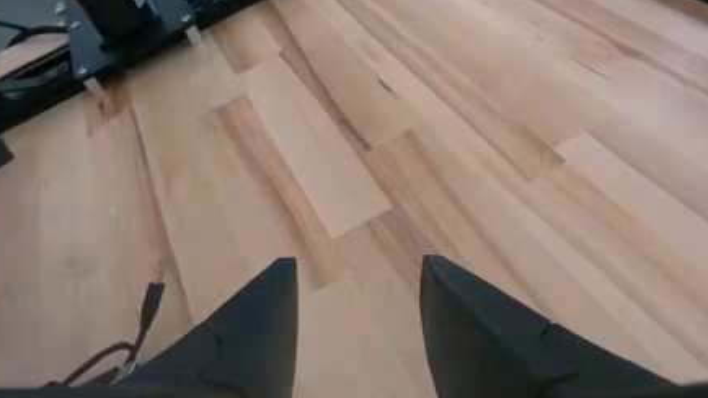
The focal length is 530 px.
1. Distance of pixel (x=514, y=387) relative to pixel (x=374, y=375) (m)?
0.195 m
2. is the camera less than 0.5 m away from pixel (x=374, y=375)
yes
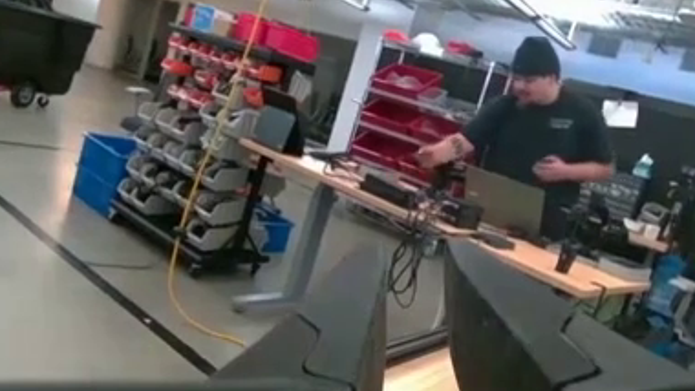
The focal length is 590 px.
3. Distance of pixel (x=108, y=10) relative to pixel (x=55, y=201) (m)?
2.925 m
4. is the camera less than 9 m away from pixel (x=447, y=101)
yes
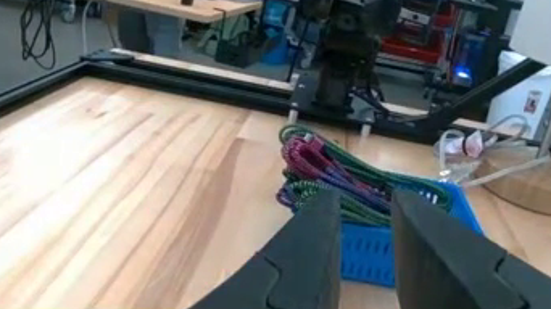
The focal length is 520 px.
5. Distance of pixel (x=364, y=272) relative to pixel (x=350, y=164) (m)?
0.087 m
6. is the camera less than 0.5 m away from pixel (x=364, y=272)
yes
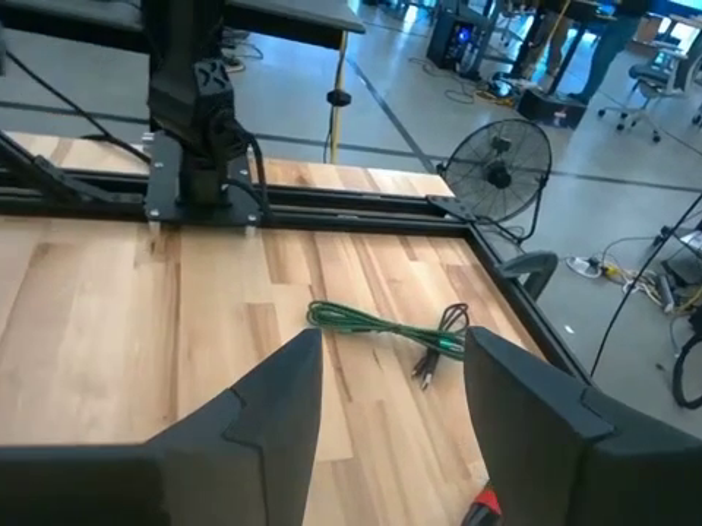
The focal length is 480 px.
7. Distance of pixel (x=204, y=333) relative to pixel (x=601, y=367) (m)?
1.913 m
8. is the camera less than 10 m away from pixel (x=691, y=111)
yes
